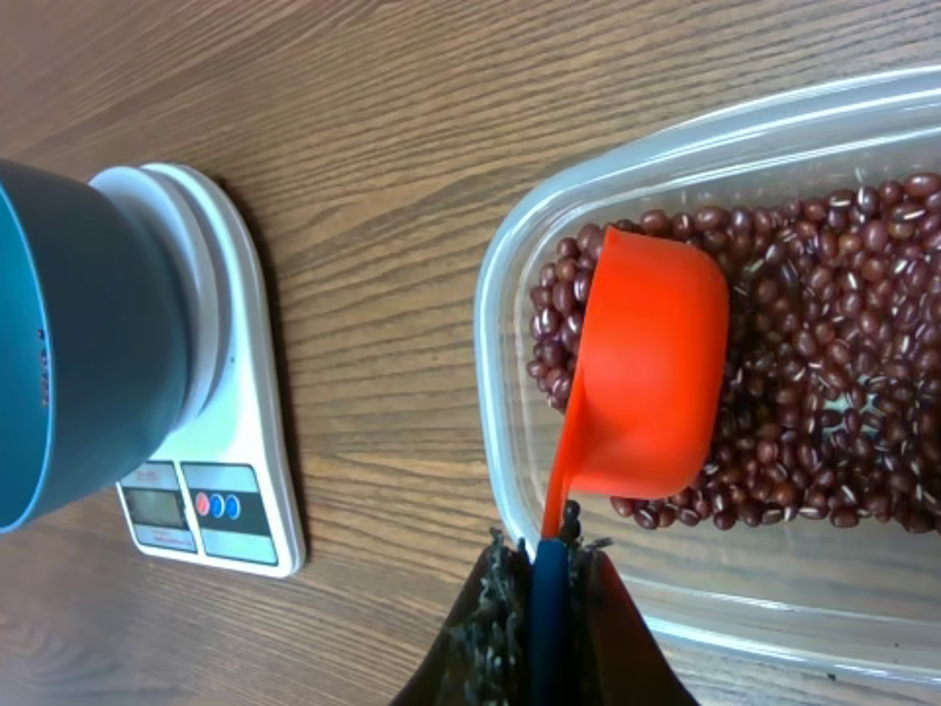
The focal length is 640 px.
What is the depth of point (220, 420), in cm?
32.0
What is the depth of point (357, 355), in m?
0.300
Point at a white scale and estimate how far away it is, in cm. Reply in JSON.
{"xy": [206, 499], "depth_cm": 34.0}
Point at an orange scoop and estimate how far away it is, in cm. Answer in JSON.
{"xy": [642, 408], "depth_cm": 13.3}
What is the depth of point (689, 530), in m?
0.224
